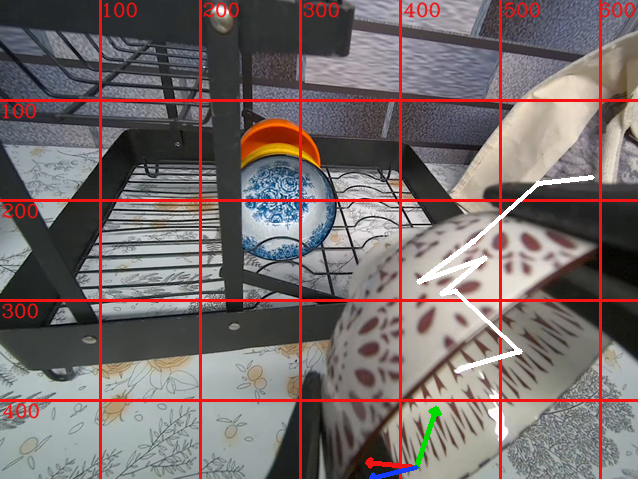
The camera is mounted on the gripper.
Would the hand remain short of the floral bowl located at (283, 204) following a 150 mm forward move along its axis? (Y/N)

Y

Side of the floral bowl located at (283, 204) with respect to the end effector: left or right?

left

